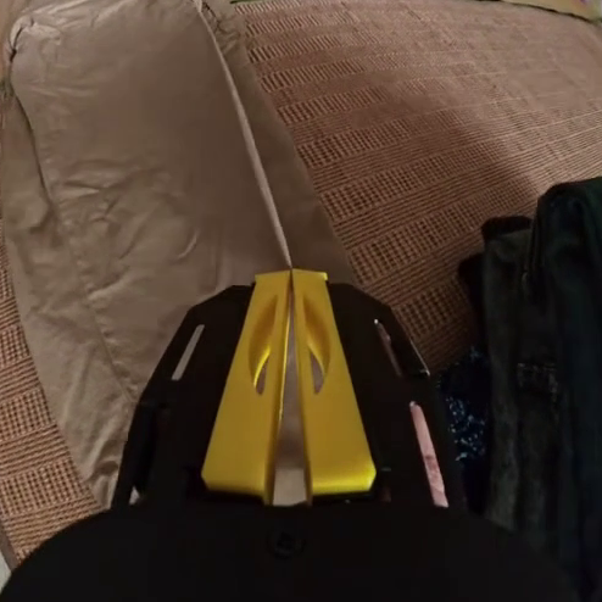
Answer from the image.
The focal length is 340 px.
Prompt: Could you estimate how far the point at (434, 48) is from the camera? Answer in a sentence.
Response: The point at (434, 48) is at a depth of 0.413 m.

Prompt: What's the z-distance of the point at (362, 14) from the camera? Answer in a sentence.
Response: From where the picture was taken, the point at (362, 14) is about 0.418 m away.

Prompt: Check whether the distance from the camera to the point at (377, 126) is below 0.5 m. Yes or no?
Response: yes

